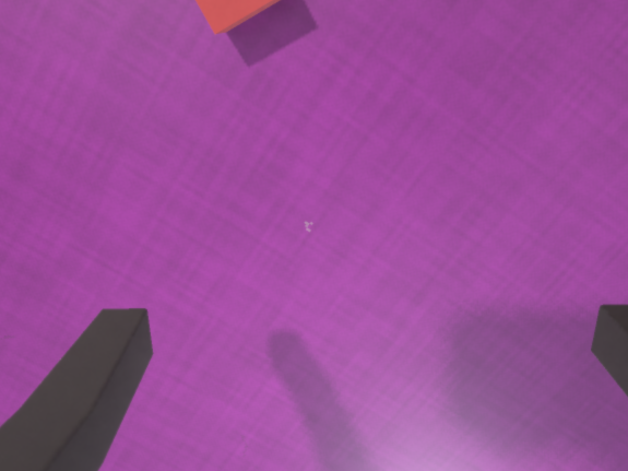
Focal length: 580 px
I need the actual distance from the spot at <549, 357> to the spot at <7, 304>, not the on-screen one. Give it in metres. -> 0.160
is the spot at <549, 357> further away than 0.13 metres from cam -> yes
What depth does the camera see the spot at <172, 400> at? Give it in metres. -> 0.179
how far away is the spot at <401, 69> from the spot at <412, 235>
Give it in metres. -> 0.044
